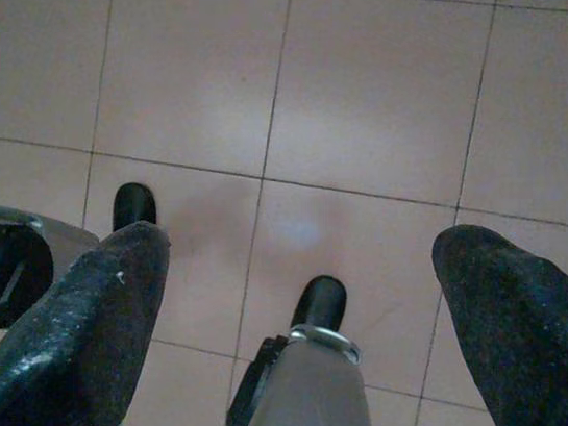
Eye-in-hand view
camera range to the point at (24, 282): 30.8 cm.
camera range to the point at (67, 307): 6.2 cm.
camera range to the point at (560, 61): 60.5 cm.
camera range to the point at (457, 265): 9.2 cm.
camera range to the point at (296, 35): 63.9 cm.
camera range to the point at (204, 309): 67.8 cm.
